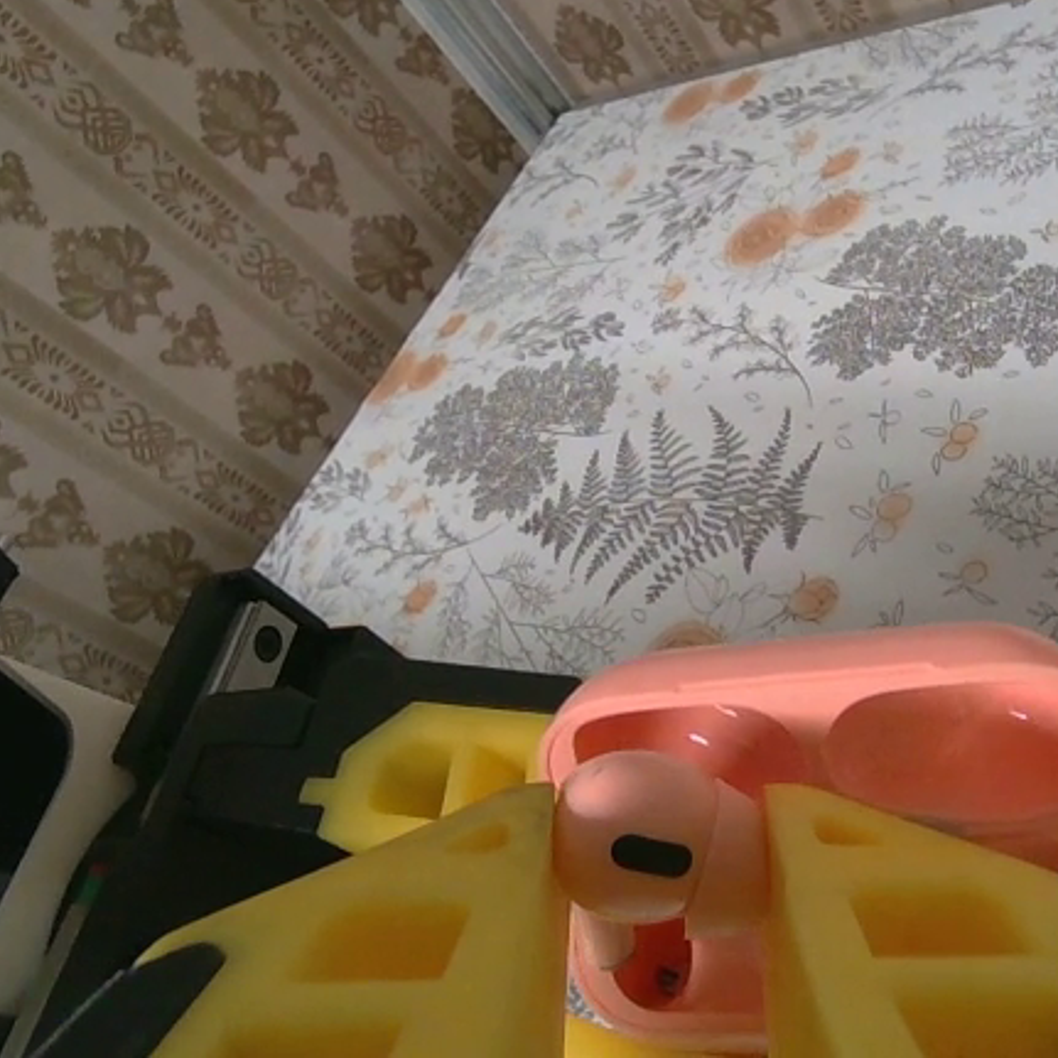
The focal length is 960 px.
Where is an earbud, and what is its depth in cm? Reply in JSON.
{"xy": [656, 838], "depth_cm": 8.2}
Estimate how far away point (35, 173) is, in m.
0.56
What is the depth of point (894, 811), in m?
0.10
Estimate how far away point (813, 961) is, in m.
0.06
